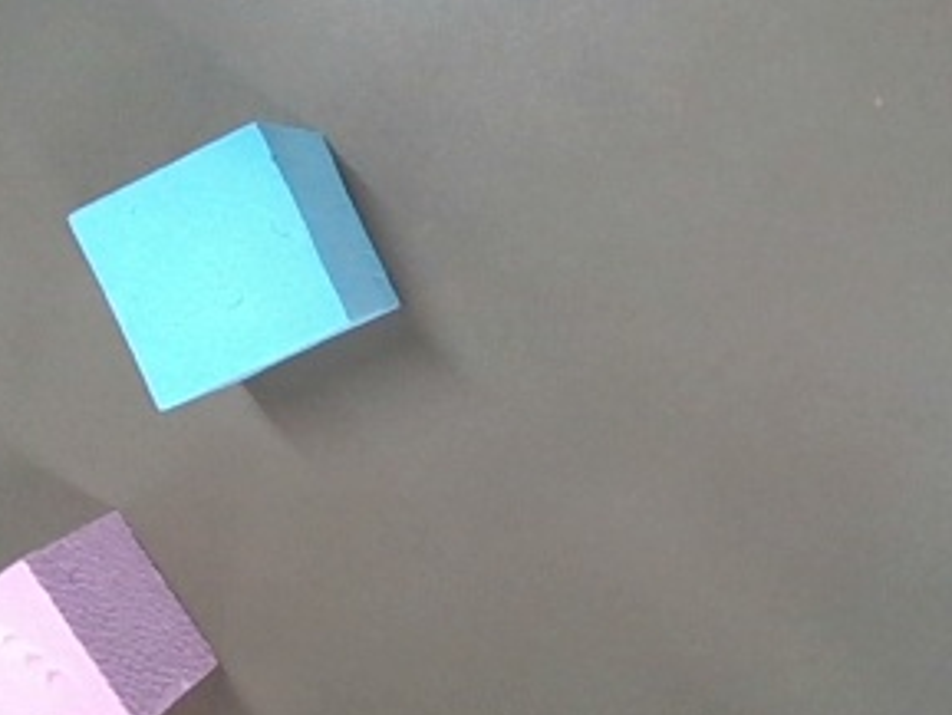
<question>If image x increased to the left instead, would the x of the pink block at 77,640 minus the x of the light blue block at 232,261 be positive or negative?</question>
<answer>positive</answer>
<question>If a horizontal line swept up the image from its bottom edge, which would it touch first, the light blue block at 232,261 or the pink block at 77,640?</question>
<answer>the pink block</answer>
